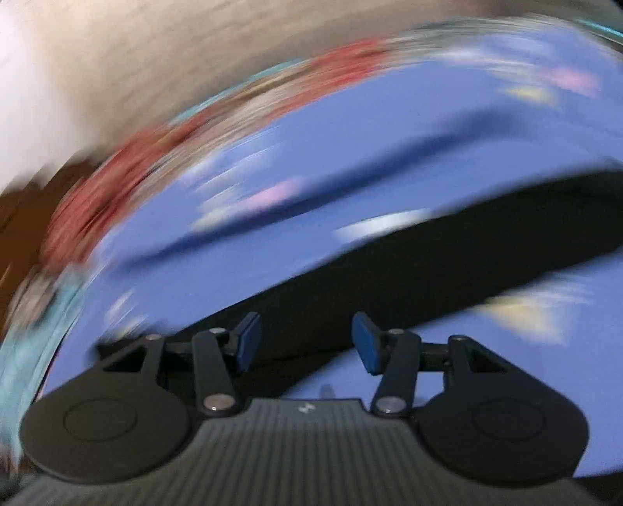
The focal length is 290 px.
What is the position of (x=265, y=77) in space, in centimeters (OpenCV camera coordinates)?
(-14.8, -70.1, 102.9)

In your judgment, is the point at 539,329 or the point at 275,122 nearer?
the point at 539,329

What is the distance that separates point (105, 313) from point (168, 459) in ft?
2.513

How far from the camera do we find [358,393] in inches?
9.37

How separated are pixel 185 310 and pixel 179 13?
1291 mm

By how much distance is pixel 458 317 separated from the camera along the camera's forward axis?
238mm

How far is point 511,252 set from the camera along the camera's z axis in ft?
0.815

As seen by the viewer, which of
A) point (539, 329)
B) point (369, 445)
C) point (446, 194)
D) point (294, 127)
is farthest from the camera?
point (294, 127)

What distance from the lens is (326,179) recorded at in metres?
0.498

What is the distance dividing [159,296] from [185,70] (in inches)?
44.76

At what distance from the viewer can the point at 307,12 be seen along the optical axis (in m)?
0.902

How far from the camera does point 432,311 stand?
247mm

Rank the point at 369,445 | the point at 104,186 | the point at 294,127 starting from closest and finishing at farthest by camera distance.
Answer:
the point at 369,445, the point at 294,127, the point at 104,186

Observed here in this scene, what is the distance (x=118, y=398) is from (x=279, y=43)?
1.332m

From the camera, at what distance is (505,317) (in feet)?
0.693

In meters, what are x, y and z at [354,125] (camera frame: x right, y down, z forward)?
(0.097, -0.233, 0.503)

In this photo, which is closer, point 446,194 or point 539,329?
point 539,329

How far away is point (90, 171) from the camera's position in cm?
111.8

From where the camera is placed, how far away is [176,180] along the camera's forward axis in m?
0.771

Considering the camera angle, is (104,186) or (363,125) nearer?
(363,125)

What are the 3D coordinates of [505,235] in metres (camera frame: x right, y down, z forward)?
(0.225, -0.016, 0.264)

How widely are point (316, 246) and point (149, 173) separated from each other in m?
0.781

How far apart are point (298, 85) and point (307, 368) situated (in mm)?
755
